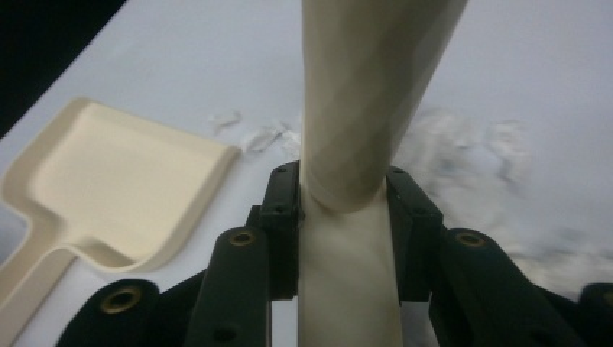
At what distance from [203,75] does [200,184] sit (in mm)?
108

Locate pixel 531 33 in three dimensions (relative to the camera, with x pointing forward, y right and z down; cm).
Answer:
(20.7, 15.0, -9.2)

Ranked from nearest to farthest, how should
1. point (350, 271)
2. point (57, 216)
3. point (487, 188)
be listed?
point (350, 271) → point (487, 188) → point (57, 216)

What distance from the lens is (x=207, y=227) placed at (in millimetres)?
194

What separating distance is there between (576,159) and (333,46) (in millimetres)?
180

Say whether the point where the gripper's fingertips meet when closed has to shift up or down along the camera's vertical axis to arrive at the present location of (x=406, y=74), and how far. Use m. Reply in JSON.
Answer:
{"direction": "up", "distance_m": 0.022}

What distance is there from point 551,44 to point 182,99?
0.877 feet

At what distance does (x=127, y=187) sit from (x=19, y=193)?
92 mm

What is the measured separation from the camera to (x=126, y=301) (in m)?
0.06

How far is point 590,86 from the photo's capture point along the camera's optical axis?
18.0cm

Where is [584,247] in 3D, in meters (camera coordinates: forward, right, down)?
(0.145, 0.129, 0.035)

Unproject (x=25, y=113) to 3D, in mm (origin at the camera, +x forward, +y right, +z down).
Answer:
(330, -297, -63)

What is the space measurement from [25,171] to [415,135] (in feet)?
0.98

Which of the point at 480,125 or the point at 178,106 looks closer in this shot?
the point at 480,125

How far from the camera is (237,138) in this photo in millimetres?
226

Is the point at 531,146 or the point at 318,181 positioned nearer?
the point at 318,181

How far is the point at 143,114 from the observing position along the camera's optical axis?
0.865 feet

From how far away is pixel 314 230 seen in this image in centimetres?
8.5

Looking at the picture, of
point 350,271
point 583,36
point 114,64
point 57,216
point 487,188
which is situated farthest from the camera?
point 114,64

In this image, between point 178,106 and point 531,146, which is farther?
point 178,106

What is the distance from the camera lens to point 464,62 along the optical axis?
8.22 inches

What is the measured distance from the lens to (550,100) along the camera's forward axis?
0.18 m

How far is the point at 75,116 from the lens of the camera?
0.896 ft

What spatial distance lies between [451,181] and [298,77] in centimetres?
13.4

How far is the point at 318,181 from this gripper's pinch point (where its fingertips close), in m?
0.03

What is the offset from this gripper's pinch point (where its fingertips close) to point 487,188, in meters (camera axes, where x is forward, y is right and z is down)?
(0.055, 0.089, 0.002)

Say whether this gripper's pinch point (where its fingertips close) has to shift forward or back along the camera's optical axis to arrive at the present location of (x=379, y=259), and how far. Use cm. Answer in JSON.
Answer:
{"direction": "back", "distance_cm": 3.3}
